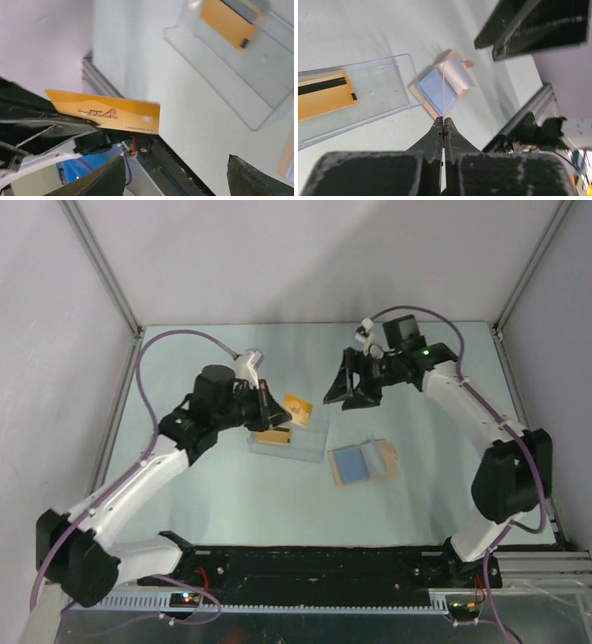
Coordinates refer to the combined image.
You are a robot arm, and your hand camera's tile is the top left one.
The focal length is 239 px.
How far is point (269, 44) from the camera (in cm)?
29.5
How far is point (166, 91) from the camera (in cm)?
48.1
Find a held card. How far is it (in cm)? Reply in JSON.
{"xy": [103, 111], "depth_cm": 18.7}
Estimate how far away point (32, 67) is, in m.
0.679
